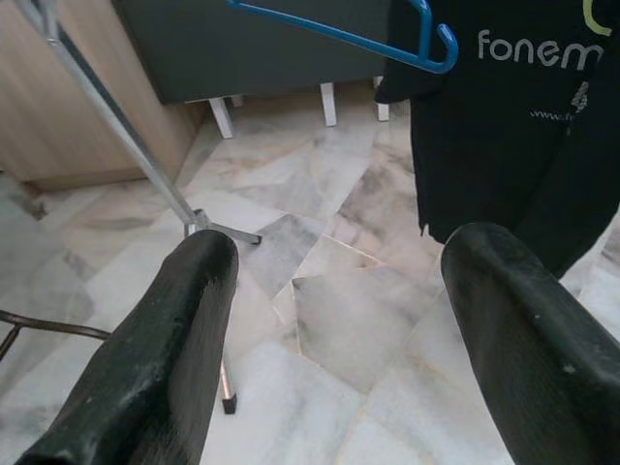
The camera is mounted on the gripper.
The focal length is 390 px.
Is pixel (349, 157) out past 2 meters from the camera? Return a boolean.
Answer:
false
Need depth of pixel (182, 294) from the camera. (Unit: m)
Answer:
It's 0.069 meters away.
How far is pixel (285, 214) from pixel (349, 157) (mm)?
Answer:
Roughly 290 millimeters in a straight line.
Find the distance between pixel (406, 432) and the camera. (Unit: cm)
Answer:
Around 68.1 centimeters.
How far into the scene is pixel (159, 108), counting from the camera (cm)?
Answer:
I'd say 119.9 centimeters.
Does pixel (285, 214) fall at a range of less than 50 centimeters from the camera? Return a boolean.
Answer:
false
